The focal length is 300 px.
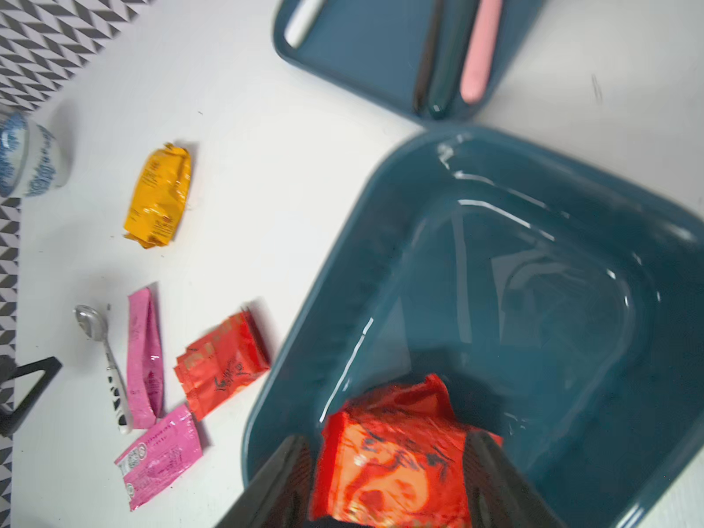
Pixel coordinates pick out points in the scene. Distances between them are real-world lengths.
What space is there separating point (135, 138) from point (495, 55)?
0.413m

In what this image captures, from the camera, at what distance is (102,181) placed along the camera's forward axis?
16.11 inches

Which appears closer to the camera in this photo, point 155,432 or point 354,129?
point 354,129

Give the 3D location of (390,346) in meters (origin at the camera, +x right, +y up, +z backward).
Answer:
(0.027, -0.054, -0.204)

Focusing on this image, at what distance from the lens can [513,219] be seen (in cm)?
17.3

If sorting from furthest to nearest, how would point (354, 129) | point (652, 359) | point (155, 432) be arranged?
point (155, 432)
point (354, 129)
point (652, 359)

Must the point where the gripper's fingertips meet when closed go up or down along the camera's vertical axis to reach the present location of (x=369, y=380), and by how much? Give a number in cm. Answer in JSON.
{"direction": "down", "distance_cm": 2.4}

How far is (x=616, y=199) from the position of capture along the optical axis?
4.68 inches

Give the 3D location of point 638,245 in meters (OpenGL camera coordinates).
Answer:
(0.134, 0.008, -0.137)

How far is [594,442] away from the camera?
0.144 metres

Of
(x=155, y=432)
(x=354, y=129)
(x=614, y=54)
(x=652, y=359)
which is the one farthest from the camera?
(x=155, y=432)

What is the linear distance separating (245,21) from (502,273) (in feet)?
1.069

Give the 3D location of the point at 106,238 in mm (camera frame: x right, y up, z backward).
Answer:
(-324, 31, -393)

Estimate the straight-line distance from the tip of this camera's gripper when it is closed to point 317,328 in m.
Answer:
0.092

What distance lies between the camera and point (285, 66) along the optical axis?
0.270 m

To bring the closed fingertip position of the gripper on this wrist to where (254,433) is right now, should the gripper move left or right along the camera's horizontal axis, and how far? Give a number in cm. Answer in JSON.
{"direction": "left", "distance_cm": 6.3}

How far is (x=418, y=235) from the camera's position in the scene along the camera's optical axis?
199 millimetres

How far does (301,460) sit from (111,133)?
50.0 centimetres

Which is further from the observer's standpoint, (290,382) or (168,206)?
(168,206)

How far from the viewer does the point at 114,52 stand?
1.380 ft

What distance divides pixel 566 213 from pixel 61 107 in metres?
0.700

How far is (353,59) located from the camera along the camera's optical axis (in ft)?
0.766

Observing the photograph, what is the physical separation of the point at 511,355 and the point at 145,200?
1.202ft

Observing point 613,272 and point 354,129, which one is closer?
point 613,272

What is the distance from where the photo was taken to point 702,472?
13.6 cm

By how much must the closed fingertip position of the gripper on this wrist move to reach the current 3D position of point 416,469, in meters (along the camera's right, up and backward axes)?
(0.025, -0.037, -0.044)

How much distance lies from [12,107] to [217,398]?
0.691 metres
